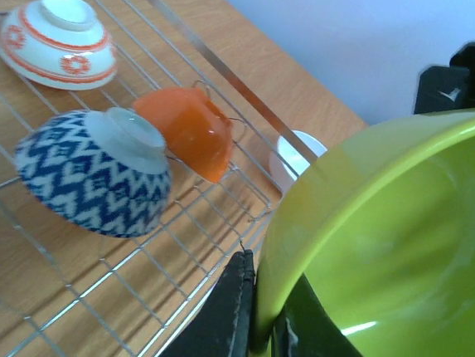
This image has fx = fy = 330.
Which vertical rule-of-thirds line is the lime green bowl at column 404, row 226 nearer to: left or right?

right

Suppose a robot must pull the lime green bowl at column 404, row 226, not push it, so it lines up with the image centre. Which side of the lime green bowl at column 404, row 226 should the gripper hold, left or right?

left

